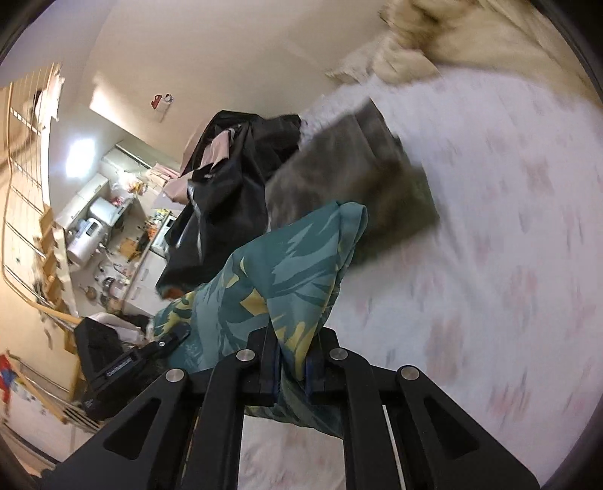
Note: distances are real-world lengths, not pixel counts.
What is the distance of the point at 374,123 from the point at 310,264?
0.287m

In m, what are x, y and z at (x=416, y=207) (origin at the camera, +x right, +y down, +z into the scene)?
(0.172, -0.060, 0.288)

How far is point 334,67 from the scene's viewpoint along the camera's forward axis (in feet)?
3.430

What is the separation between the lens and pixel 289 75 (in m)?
1.095

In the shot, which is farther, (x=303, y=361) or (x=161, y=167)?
(x=161, y=167)

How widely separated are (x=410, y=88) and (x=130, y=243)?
3.354 metres

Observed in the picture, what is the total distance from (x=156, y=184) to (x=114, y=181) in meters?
0.708

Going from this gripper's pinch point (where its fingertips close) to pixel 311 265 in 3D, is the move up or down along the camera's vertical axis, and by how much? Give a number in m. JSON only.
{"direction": "up", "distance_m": 0.031}

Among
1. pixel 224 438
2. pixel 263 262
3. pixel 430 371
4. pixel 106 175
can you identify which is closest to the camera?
pixel 224 438

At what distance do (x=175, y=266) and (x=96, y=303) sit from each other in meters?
2.609

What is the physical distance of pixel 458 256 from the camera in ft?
0.742

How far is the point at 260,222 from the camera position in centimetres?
68.0

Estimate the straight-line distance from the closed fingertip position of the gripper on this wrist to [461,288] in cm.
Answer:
19.9

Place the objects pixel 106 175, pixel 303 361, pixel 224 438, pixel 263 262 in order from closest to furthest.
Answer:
pixel 224 438, pixel 303 361, pixel 263 262, pixel 106 175

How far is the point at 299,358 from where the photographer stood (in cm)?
8.2

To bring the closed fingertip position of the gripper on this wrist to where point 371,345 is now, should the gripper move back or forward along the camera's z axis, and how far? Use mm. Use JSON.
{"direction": "forward", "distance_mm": 131}

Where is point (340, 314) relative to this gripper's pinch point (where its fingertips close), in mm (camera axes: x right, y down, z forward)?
(68, 56, 197)

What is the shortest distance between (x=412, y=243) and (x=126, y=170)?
3430mm

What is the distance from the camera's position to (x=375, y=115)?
0.284m

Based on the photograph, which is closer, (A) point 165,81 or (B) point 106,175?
(A) point 165,81

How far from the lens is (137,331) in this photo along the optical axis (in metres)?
1.284

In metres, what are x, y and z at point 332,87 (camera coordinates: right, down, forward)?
(0.240, -0.992, 1.141)

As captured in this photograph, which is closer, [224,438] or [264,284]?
[224,438]

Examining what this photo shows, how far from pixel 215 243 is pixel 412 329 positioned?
17.58 inches

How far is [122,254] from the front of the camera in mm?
2489

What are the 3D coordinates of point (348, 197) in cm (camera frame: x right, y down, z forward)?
(7.2, -7.0, 29.0)

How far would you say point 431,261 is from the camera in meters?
0.252
